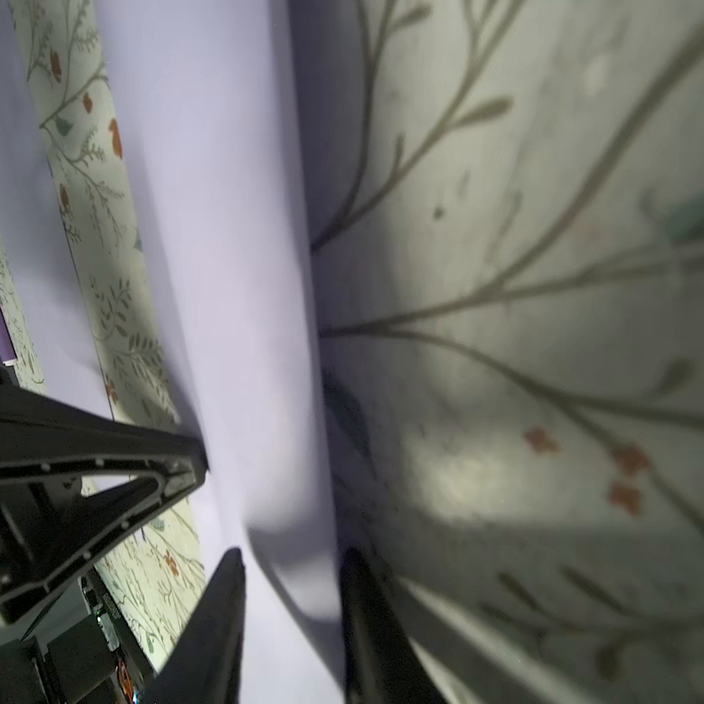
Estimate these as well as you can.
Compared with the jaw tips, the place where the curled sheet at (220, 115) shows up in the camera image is higher.
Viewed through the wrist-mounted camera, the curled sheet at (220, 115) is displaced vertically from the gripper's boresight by 9 cm up.
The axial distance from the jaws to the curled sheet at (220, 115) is 2 cm.
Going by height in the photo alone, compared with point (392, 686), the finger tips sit higher.
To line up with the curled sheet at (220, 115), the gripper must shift left.
